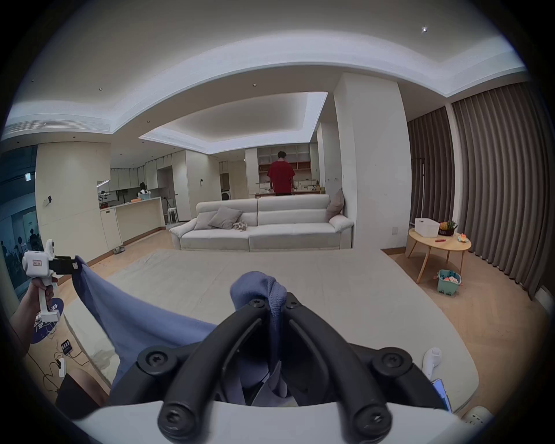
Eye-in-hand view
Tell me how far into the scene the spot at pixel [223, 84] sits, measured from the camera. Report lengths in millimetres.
about 1539 millimetres
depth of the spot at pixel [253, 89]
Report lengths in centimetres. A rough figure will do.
about 179 centimetres
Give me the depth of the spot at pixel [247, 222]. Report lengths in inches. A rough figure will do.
about 101 inches
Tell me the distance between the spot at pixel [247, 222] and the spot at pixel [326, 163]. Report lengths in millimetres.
about 2278 millimetres
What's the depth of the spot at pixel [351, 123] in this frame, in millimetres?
about 1523 millimetres
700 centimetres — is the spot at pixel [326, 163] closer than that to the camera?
yes
